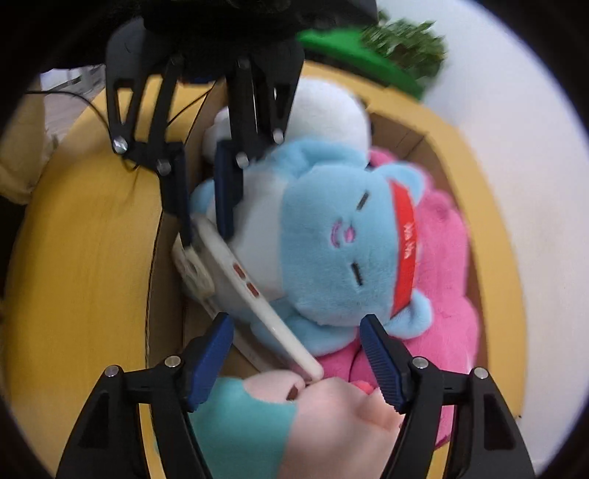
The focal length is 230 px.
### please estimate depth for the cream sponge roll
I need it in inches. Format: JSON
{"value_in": null}

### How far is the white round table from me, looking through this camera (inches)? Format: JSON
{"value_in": null}

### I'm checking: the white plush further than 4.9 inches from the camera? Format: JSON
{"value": true}

